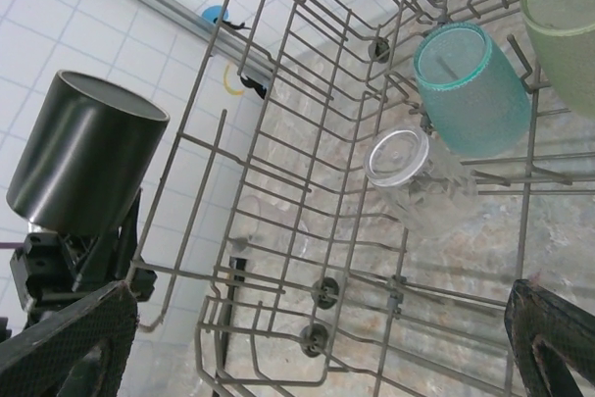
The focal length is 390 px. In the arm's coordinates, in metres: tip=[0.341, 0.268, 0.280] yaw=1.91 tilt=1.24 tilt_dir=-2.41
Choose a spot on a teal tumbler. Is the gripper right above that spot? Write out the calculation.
Teal tumbler: at (476, 103)
Going straight down, the gripper lands: right of the picture
Offset right in the picture ~ 0.001 m
Offset up in the picture ~ 0.161 m
Picture right, in the arm's axes = (cos(yaw), sin(yaw)) = (cos(1.91), sin(1.91)) = (-0.333, 0.943)
Picture up, in the arm's axes = (-sin(yaw), cos(yaw)) = (-0.943, -0.333)
Move = offset right * picture right + offset up * picture up = 0.001 * (-0.333, 0.943) + 0.161 * (-0.943, -0.333) = (-0.152, -0.053) m
New position = tip + move = (0.341, 0.268) + (-0.152, -0.053) = (0.189, 0.215) m
Length of the move = sqrt((-0.152)**2 + (-0.053)**2) = 0.161 m
Lined up (within 0.02 m)? 0.161 >= 0.02, so no
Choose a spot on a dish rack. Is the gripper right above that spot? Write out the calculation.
Dish rack: at (352, 314)
Going straight down, the gripper lands: right of the picture
Offset right in the picture ~ -0.234 m
Offset up in the picture ~ 0.079 m
Picture right, in the arm's axes = (cos(yaw), sin(yaw)) = (cos(1.91), sin(1.91)) = (-0.333, 0.943)
Picture up, in the arm's axes = (-sin(yaw), cos(yaw)) = (-0.943, -0.333)
Move = offset right * picture right + offset up * picture up = -0.234 * (-0.333, 0.943) + 0.079 * (-0.943, -0.333) = (0.003, -0.247) m
New position = tip + move = (0.341, 0.268) + (0.003, -0.247) = (0.344, 0.021) m
Length of the move = sqrt(0.003**2 + (-0.247)**2) = 0.247 m
Lined up (within 0.02 m)? 0.247 >= 0.02, so no
